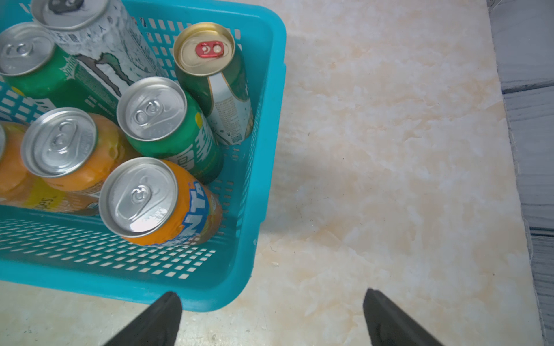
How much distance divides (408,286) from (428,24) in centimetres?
38.3

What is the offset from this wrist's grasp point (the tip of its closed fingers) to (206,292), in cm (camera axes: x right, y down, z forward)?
(-4.6, 1.9, 3.7)

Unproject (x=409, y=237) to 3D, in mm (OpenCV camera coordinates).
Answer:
(170, 63, 241)

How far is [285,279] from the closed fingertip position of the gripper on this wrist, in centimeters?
14.6

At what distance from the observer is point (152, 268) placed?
15.7 cm

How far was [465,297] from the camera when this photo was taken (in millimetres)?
226

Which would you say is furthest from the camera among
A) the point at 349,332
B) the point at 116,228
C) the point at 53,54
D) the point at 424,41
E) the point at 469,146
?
the point at 424,41

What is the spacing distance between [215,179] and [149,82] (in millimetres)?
124

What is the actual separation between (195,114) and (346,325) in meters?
0.26

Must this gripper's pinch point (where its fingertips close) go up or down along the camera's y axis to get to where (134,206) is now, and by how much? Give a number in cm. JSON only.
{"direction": "up", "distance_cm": 3.6}

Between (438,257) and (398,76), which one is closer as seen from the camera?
(438,257)

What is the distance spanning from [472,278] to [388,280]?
102 millimetres

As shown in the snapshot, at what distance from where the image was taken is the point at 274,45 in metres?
0.18

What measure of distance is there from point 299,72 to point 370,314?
0.30 meters

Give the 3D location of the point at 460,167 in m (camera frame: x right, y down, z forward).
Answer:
(0.254, -0.020, 0.263)

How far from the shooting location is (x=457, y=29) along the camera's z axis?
0.32 meters

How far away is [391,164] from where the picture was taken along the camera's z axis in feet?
0.86

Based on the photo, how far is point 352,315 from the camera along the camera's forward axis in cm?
22.1

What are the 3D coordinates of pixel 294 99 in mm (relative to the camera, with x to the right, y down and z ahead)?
(32, -115, 287)

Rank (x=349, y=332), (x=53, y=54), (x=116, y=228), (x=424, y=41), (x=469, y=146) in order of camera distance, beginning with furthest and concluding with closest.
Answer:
(x=424, y=41), (x=469, y=146), (x=349, y=332), (x=53, y=54), (x=116, y=228)

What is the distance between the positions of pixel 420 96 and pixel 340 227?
0.731 ft

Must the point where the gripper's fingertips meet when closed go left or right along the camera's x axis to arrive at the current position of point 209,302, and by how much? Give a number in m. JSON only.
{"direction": "left", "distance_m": 0.044}

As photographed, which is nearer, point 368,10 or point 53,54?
point 53,54

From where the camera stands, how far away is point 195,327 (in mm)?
219

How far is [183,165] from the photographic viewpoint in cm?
17.8

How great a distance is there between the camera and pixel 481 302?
22.5 cm

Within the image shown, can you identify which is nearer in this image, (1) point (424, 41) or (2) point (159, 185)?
(2) point (159, 185)
